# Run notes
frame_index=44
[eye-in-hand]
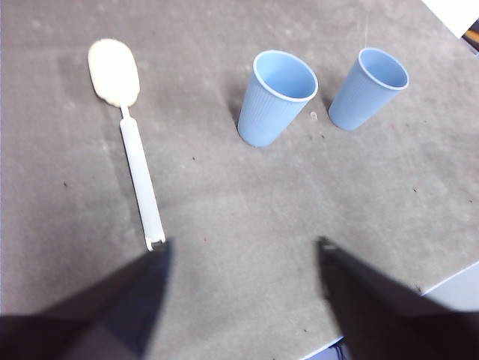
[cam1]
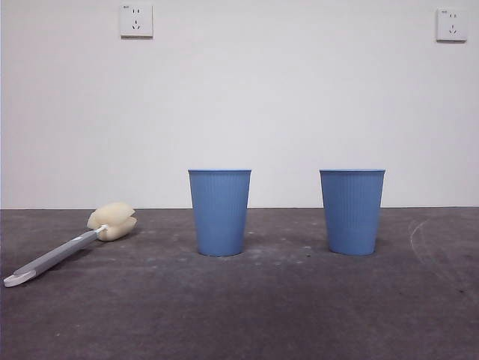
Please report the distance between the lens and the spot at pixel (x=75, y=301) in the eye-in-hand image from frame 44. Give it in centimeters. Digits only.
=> 8.5
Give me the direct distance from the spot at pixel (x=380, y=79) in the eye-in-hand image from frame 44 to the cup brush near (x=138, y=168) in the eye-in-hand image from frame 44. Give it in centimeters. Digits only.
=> 37.4
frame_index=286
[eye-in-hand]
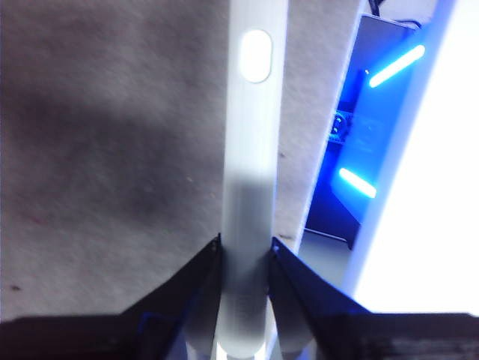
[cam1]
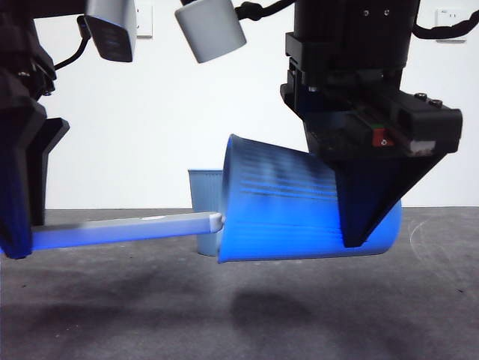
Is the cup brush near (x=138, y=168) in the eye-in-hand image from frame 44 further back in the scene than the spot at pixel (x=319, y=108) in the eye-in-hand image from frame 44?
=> no
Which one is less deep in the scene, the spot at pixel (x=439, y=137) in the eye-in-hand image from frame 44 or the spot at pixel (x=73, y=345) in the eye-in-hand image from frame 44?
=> spot at pixel (x=73, y=345) in the eye-in-hand image from frame 44
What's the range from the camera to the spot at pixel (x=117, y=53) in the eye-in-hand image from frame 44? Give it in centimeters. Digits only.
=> 40.7
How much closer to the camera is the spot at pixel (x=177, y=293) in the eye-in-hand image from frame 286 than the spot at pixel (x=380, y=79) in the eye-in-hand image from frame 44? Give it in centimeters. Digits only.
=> 42.2
